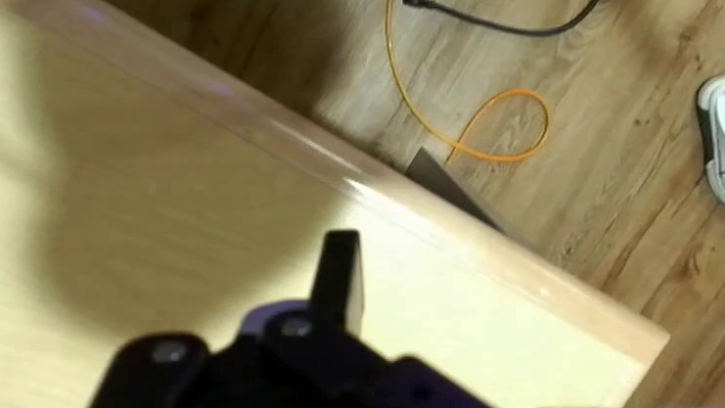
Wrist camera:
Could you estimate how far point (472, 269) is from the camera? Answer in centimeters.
47.0 centimeters
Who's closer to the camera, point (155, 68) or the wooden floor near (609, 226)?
point (155, 68)
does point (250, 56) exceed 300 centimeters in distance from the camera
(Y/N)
N
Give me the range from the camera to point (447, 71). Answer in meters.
1.276 meters
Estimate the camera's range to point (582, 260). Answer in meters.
1.383 meters
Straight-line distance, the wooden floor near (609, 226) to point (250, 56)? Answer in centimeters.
74.7 centimeters
